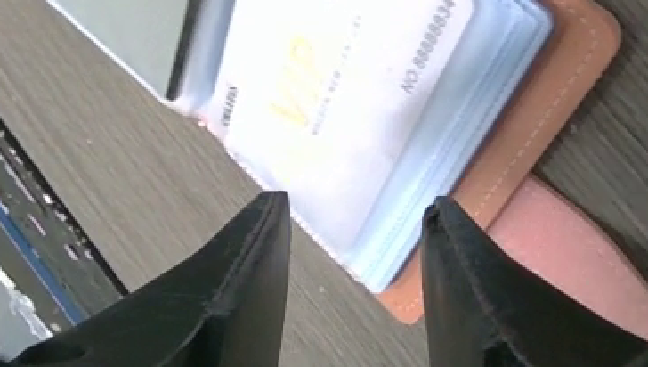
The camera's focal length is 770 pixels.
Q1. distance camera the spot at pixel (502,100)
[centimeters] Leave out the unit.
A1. 14.3

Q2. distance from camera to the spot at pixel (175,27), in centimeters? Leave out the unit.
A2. 19.4

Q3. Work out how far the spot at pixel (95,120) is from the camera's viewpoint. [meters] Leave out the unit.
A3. 0.281

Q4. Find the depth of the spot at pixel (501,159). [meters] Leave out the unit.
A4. 0.153

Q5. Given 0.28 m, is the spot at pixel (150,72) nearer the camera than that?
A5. Yes.

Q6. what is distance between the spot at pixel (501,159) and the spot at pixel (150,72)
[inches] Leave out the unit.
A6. 4.1

